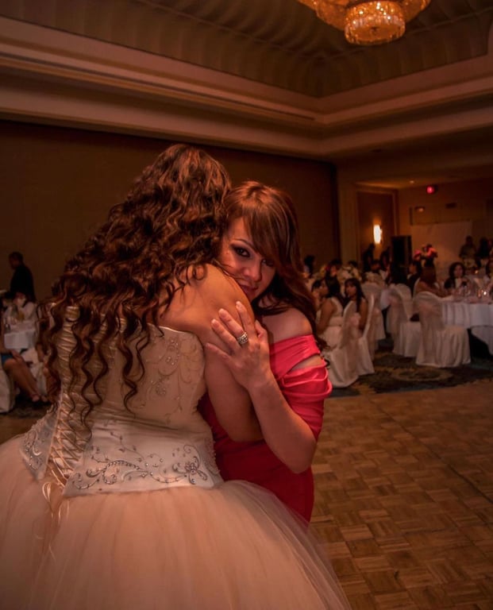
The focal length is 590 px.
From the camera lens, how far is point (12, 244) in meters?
8.30

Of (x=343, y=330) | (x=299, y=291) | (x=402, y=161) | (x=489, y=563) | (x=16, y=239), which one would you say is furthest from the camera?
(x=402, y=161)

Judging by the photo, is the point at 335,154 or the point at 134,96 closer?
the point at 134,96

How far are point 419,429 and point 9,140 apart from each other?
21.9ft

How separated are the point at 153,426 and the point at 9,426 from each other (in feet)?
13.4

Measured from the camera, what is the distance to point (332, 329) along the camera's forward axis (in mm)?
5930

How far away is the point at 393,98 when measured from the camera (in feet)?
34.3

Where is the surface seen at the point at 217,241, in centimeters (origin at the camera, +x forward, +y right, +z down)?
(125, -6, -13)

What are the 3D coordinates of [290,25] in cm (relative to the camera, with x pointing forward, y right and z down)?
(984, 72, -462)

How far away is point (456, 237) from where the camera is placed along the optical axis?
55.1 ft

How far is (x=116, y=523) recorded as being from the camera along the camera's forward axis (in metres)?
1.11

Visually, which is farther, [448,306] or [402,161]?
[402,161]

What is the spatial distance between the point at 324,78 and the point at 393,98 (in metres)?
1.68

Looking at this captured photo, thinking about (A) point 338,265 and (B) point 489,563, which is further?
(A) point 338,265

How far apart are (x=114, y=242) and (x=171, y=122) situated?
836 centimetres

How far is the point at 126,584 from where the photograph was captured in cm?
104

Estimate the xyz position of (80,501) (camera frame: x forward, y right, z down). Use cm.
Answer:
(117, -33, 39)

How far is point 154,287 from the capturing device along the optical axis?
1.13 metres

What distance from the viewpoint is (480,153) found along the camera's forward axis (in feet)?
37.7

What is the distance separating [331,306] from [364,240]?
9.84 m

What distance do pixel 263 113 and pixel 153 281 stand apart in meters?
9.42

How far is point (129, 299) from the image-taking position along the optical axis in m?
1.14

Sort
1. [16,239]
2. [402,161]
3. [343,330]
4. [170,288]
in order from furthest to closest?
[402,161], [16,239], [343,330], [170,288]
